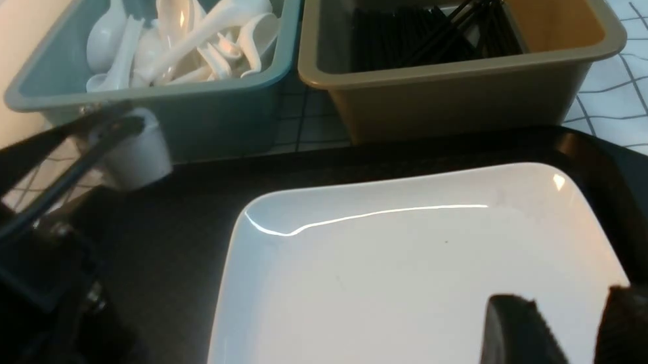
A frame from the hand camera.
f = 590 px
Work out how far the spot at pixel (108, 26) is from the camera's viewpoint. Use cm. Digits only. 62
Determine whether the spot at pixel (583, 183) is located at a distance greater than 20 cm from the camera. Yep.
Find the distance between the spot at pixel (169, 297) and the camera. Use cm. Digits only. 42
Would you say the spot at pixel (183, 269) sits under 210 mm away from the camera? Nope.
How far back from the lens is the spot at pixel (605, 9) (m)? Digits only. 0.44
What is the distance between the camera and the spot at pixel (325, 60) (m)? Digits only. 0.49
